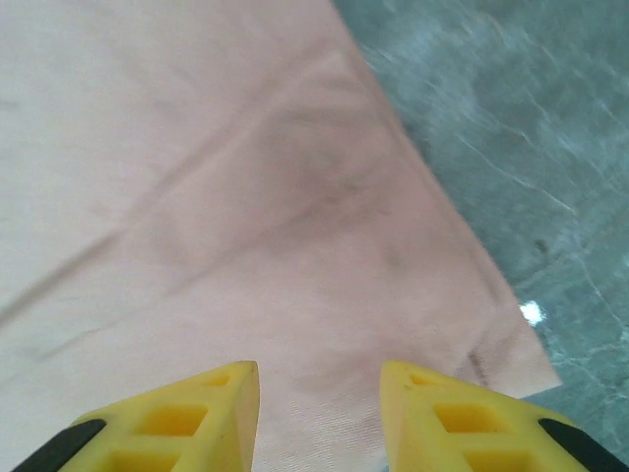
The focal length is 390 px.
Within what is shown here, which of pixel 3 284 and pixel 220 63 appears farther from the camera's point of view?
pixel 3 284

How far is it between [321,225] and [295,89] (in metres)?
0.044

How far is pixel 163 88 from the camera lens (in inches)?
4.99

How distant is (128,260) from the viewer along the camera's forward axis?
142mm

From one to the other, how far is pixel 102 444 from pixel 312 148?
0.093 metres

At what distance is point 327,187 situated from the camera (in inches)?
4.91

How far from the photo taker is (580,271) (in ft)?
0.385

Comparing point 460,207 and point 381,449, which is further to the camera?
point 381,449

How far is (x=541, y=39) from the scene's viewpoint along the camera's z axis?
0.106 m

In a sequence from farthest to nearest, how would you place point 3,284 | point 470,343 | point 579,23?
point 3,284
point 470,343
point 579,23

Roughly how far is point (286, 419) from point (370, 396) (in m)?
0.033

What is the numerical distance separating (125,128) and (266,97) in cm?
5.1

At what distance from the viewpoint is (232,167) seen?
0.422 feet

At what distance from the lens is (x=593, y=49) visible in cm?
10.5

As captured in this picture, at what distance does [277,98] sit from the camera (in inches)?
4.78

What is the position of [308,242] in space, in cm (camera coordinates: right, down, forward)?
(-0.2, 0.2, 13.0)

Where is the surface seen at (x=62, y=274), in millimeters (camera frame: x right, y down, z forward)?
(-97, 15, 148)

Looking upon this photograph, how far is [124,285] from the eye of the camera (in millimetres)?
145

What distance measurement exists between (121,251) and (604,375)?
17.1cm

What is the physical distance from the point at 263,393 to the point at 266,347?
1.9 centimetres

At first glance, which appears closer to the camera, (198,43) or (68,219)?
(198,43)

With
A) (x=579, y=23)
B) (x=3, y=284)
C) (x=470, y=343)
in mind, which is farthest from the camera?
(x=3, y=284)

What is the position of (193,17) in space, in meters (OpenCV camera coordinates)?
(-0.038, -0.069, 0.121)
